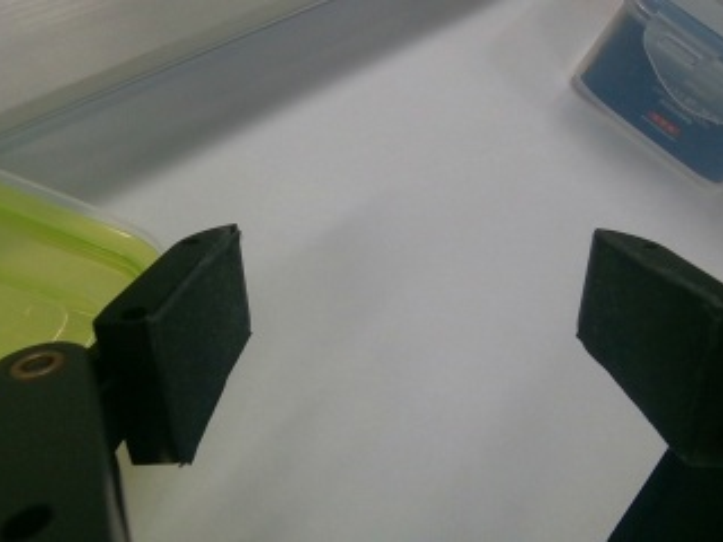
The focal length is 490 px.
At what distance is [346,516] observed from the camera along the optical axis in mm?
172

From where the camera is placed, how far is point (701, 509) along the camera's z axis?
19.2cm

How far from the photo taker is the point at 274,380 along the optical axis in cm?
18.6

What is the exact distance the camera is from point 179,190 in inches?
8.31

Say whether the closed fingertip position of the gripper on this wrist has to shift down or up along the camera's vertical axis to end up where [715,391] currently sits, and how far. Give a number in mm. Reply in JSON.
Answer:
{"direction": "down", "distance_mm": 23}

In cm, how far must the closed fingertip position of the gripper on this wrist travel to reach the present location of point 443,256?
12.0

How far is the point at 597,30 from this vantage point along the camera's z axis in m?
0.323

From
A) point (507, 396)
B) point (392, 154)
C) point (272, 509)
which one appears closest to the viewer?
point (272, 509)

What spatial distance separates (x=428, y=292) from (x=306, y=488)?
0.305ft

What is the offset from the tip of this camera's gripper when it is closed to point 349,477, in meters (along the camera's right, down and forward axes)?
(-0.014, 0.079, 0.070)

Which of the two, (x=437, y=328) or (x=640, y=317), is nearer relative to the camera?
(x=640, y=317)

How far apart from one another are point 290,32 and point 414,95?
7.4 centimetres

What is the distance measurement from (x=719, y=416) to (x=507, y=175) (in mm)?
193

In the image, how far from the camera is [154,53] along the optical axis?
0.223m

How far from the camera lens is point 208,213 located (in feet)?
0.687

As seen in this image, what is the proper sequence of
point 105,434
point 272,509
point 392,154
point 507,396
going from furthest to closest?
point 392,154 > point 507,396 > point 272,509 > point 105,434

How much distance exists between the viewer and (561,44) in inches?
12.13

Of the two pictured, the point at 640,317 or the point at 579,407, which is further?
the point at 579,407

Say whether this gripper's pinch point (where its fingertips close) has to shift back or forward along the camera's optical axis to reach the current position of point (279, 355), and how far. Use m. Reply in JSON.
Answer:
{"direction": "forward", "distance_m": 0.083}

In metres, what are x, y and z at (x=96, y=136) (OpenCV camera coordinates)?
(-0.113, -0.057, 0.213)

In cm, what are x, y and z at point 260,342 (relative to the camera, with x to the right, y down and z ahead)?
(-3.9, 2.7, 19.1)

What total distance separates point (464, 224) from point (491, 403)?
0.084 m

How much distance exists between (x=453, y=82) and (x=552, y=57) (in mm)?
79

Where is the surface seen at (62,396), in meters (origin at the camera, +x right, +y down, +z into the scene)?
(-0.040, 0.017, 0.066)

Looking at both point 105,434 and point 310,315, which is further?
point 310,315

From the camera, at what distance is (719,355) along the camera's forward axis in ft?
0.235

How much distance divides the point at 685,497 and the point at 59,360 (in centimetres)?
22.9
